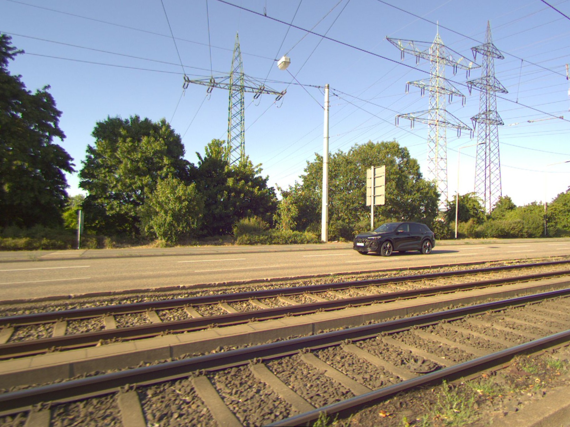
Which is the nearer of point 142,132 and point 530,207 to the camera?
point 142,132

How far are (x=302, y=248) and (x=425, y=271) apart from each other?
35.3 feet

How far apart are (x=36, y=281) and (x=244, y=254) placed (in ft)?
28.1

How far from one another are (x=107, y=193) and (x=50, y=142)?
460 cm

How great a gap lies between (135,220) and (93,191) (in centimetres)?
346

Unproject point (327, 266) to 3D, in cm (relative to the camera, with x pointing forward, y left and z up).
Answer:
(1148, -141, -168)

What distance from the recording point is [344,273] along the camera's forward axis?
9556 millimetres

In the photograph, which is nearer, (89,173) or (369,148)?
(89,173)

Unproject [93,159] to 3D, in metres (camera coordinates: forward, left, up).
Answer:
(24.69, 13.30, 3.62)

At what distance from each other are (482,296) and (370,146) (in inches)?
1428

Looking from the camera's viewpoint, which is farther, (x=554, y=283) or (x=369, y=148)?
(x=369, y=148)

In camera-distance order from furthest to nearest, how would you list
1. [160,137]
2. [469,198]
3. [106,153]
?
[469,198]
[160,137]
[106,153]

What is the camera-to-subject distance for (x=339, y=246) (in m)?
22.0

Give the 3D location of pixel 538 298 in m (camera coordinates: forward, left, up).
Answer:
(7.15, -5.24, -1.70)

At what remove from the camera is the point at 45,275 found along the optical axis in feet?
32.6

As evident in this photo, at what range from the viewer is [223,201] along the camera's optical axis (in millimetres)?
25880

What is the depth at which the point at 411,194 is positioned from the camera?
3687cm

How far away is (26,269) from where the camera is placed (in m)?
11.2

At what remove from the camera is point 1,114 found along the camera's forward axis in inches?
789

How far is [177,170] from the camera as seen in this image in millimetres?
26389

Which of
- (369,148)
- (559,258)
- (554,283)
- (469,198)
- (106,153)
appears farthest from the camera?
(469,198)

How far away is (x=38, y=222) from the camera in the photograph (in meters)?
22.0

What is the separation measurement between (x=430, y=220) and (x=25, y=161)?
30554 millimetres
